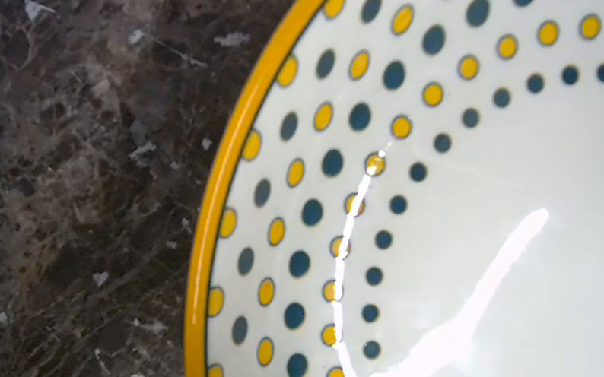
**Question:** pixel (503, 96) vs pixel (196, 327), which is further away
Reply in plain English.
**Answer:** Pixel (503, 96) is the farther one.

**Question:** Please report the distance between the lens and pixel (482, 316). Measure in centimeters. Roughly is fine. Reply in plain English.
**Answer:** 15 centimetres.

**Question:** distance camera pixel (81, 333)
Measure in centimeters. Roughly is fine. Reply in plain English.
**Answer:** Pixel (81, 333) sits about 15 centimetres away.

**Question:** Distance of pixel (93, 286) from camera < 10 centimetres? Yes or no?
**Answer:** No.

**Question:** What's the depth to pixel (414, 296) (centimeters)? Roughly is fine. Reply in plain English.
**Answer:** Roughly 14 centimetres.

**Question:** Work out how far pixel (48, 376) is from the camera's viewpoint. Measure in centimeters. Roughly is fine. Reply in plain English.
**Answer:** Close to 15 centimetres.

